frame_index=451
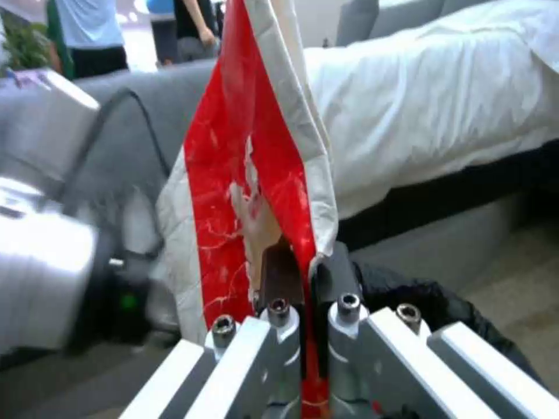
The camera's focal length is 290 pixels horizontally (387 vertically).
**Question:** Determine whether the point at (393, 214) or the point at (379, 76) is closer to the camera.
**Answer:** point at (379, 76)

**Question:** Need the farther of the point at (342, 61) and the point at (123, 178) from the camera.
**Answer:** point at (342, 61)

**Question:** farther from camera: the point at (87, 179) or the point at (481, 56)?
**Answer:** point at (481, 56)

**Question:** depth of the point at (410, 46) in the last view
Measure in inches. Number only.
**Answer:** 24.7

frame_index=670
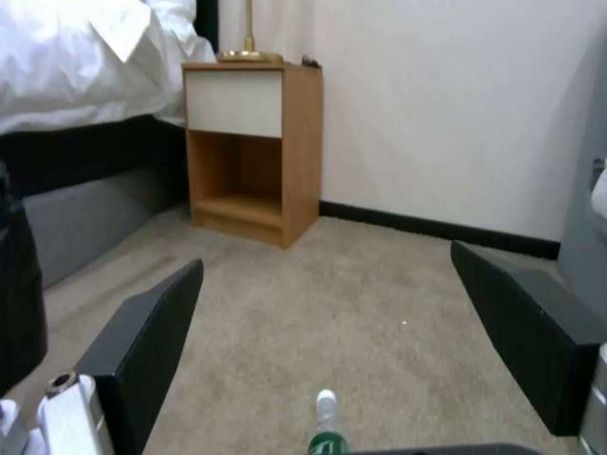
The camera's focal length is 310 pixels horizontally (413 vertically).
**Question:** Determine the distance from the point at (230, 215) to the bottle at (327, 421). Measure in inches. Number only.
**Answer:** 28.8

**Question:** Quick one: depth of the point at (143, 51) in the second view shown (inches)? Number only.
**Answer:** 32.4

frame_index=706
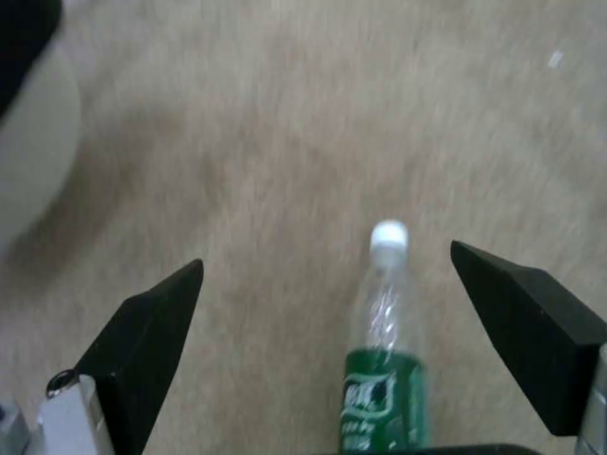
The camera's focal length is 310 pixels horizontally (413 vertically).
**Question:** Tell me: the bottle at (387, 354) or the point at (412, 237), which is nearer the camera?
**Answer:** bottle at (387, 354)

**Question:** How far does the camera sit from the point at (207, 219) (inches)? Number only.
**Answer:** 13.9

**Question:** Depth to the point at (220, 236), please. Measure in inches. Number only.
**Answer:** 13.4

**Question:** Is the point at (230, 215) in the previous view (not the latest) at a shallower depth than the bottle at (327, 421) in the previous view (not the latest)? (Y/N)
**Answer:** N

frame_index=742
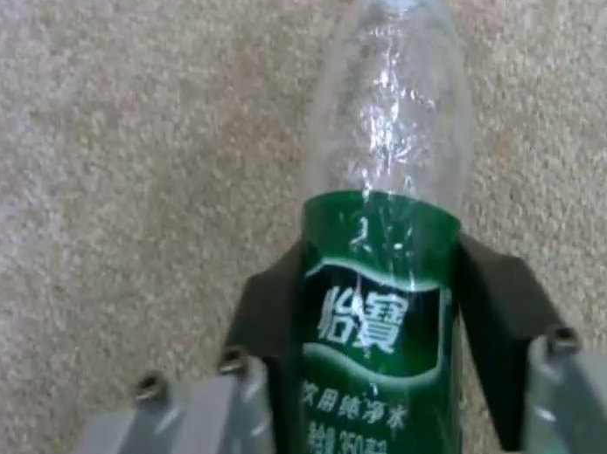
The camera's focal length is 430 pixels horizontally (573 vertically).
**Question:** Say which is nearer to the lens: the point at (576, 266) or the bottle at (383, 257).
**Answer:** bottle at (383, 257)

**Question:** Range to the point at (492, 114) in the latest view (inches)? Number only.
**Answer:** 6.7

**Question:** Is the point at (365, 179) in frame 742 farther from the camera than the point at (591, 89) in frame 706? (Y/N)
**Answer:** N

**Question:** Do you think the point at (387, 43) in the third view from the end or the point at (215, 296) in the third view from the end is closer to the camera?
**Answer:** point at (215, 296) in the third view from the end

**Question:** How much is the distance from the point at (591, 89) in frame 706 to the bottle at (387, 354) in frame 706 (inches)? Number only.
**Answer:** 14.8

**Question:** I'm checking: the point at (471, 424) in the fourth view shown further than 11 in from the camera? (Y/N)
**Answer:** N

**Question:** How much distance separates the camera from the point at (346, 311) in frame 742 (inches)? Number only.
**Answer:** 4.2

